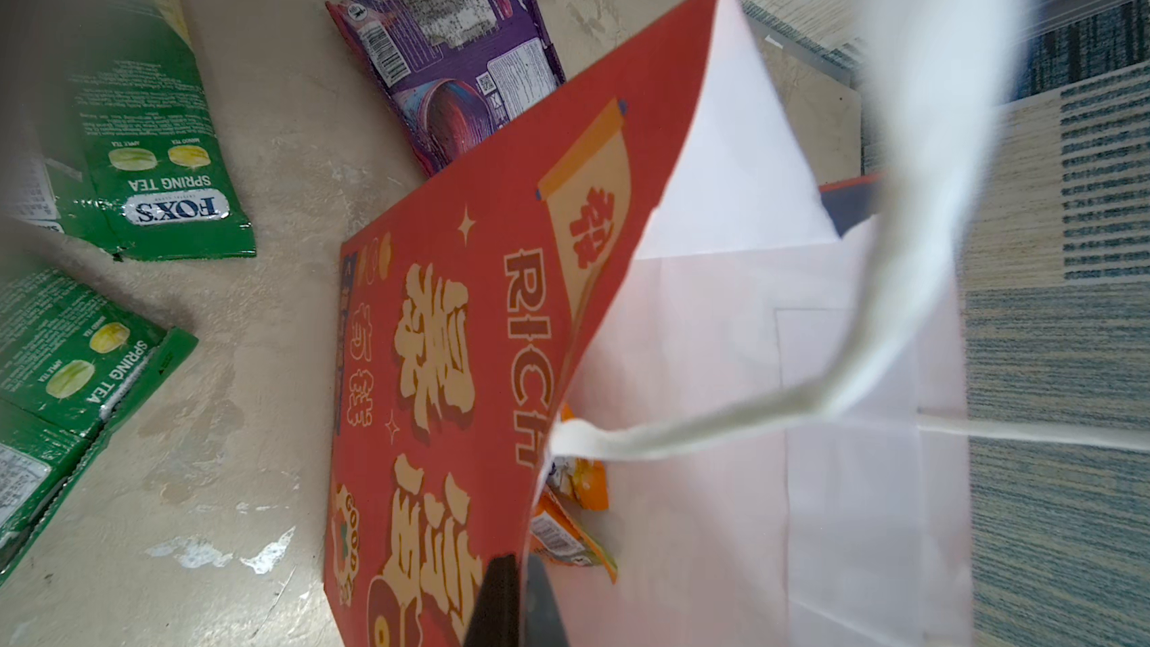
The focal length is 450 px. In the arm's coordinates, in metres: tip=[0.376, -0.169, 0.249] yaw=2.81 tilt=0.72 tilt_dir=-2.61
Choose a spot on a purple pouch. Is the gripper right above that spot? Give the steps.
Purple pouch: pixel (447, 35)
Going straight down, the gripper lands at: (461, 540)
Gap right in the picture ≈ 0.063 m, after correcting for the viewing angle (in raw pixels, the point is left of the landing spot)
Gap up in the picture ≈ 0.247 m
Picture right, in the arm's axes = (cos(yaw), sin(yaw)) = (cos(2.81), sin(2.81)) = (-0.946, 0.326)
Picture up, in the arm's axes = (-sin(yaw), cos(yaw)) = (-0.326, -0.946)
Move = gap right × picture right + gap up × picture up = 0.063 × (-0.946, 0.326) + 0.247 × (-0.326, -0.946) = (-0.140, -0.213) m
New position = tip + move = (0.376, -0.169) + (-0.140, -0.213) = (0.236, -0.382) m
Length of the move = √((-0.140)² + (-0.213)²) = 0.255 m
Lined up (within 0.02 m)? 0.255 ≥ 0.02, so no
